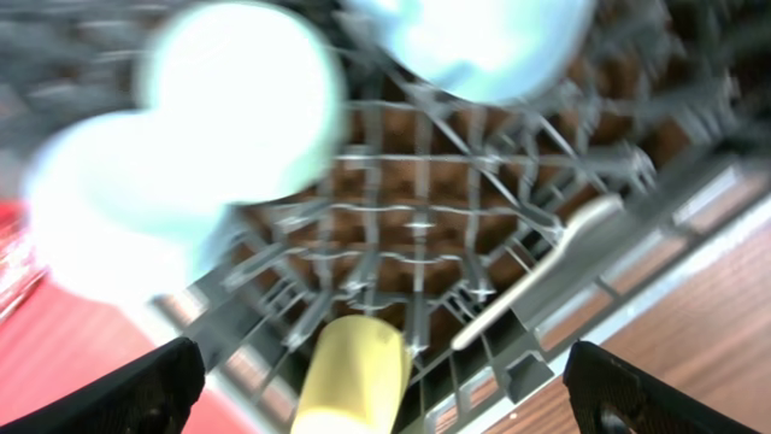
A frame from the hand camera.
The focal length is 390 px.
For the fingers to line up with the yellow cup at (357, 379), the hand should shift 0.016 m to the left.
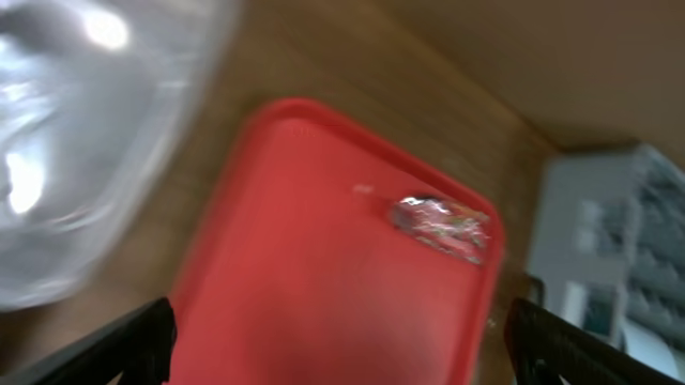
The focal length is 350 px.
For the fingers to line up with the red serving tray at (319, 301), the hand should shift 0.020 m to the left.
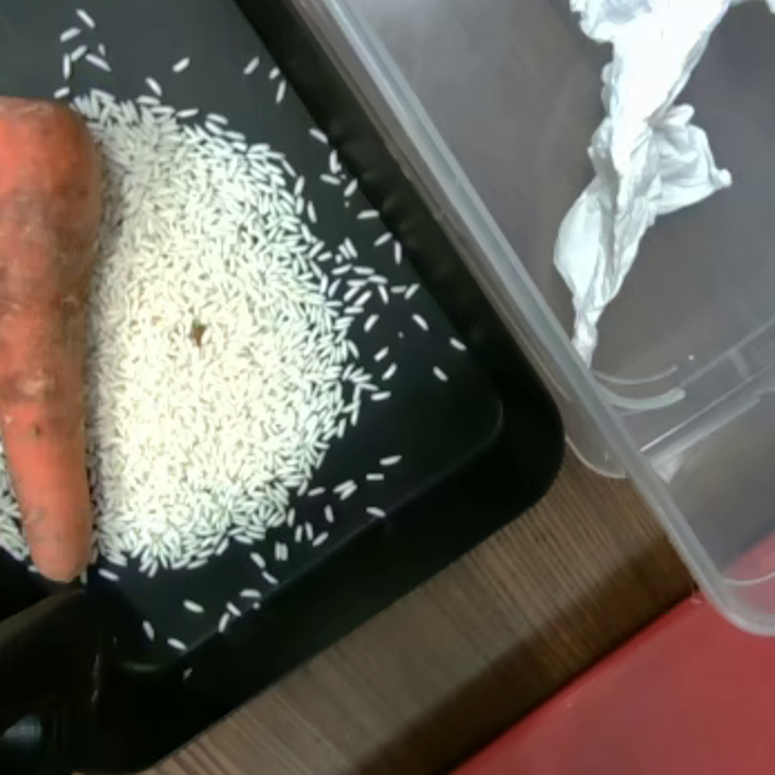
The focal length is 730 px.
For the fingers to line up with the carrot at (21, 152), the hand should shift 0.111 m to the left.
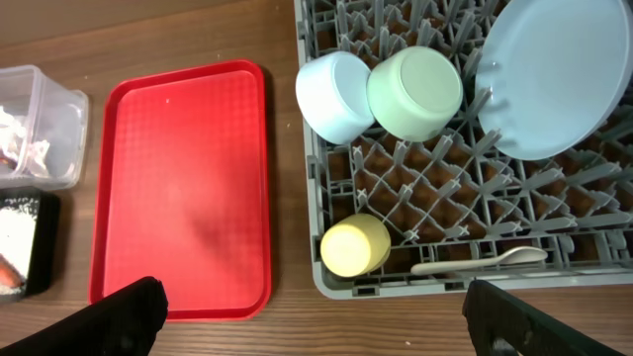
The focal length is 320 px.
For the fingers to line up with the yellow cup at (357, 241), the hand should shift 0.046 m to the right.
